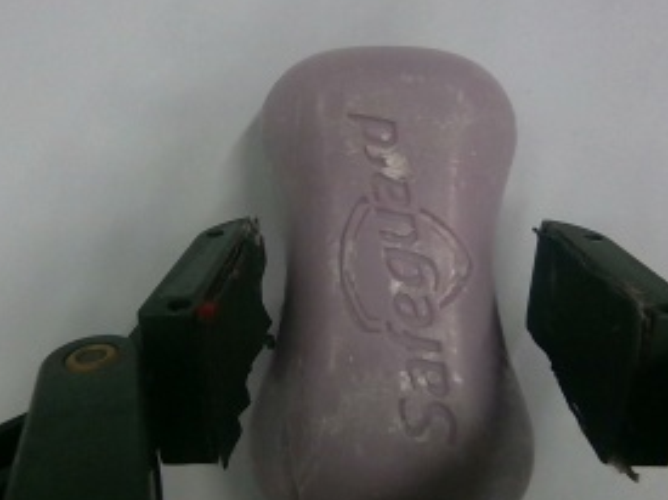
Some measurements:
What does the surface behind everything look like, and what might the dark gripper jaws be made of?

The surface is plain and pale, and the jaws look like dark plastic or rubber with worn edges.

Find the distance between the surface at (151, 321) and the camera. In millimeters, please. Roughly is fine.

68

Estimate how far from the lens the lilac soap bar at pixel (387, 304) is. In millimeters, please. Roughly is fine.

87

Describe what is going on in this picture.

A purple bar of soap with a curved, narrow-waisted shape lies on a plain pale surface. Two dark gripper jaws with ragged edges are open on either side of it. The word Safeguard is pressed into the top of the soap.

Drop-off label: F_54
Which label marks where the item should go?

The item should go to the spot labelled F_54.

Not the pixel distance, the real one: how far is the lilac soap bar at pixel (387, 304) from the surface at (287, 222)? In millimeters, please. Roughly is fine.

23

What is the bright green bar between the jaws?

It's soap, but pale purple, not green.

